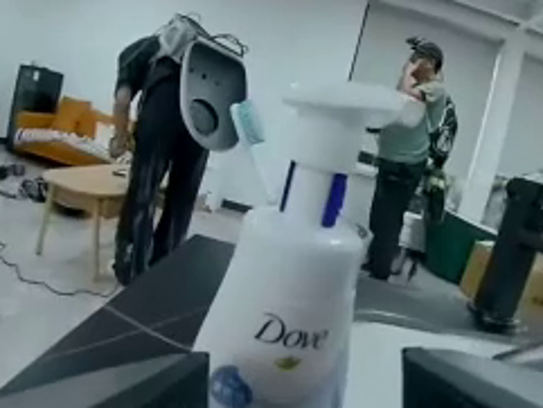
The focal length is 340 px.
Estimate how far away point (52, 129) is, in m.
3.272
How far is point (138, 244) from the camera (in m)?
1.480
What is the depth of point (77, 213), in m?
2.221
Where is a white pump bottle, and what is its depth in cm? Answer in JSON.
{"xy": [280, 314], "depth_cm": 10.5}
